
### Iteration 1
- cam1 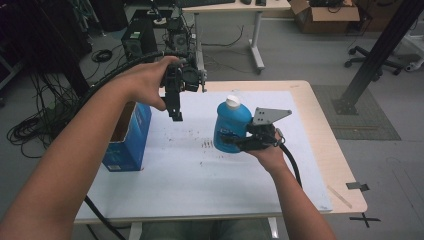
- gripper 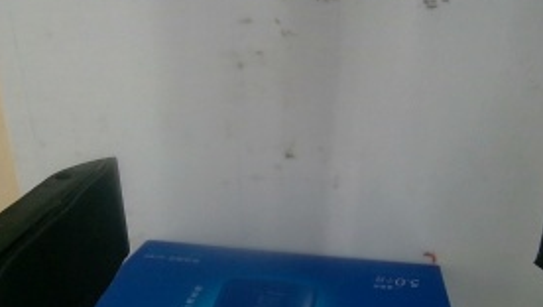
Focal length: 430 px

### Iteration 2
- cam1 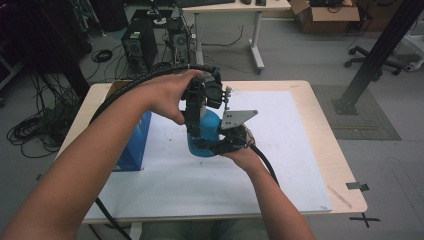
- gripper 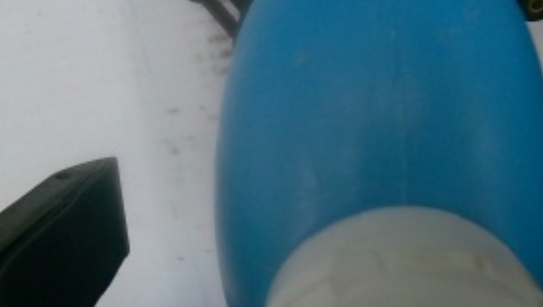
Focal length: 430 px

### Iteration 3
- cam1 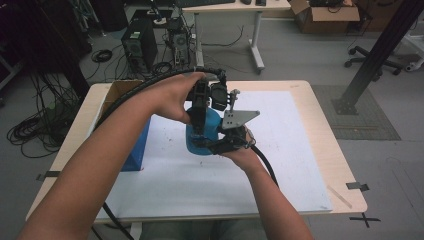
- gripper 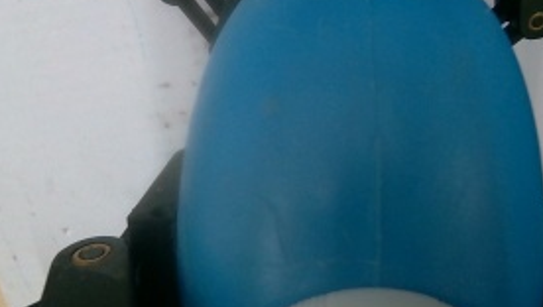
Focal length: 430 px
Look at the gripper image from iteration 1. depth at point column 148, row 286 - 12 inches
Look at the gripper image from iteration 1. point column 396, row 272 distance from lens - 13 inches
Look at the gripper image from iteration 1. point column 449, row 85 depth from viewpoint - 11 inches
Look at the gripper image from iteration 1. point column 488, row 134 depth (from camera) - 12 inches
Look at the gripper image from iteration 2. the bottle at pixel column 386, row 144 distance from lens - 3 inches
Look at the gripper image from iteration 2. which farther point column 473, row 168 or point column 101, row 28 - point column 101, row 28
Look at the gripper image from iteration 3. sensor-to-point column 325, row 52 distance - 3 inches
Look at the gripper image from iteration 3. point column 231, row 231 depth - 3 inches
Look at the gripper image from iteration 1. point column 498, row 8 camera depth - 11 inches
